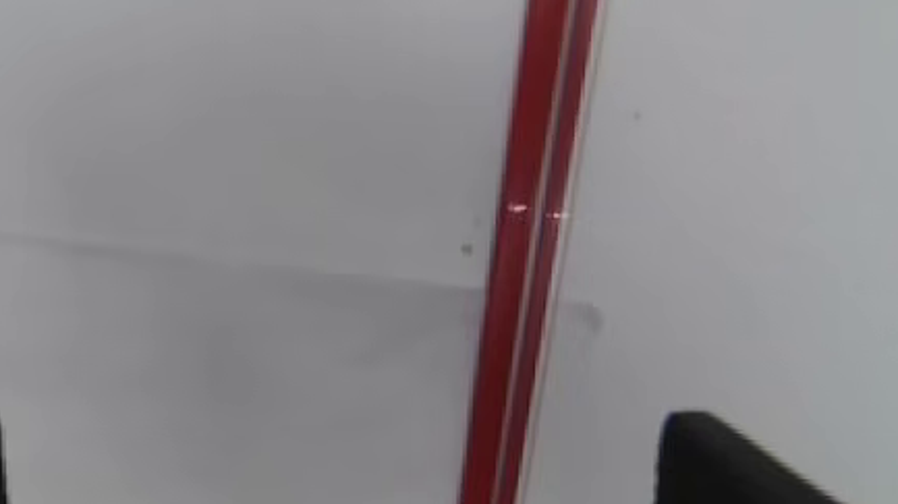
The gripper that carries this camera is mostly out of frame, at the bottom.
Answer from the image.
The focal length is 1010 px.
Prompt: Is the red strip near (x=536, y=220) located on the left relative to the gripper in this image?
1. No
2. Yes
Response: 1

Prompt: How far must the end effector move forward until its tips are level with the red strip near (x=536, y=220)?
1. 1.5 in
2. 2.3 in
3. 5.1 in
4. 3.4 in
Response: 2

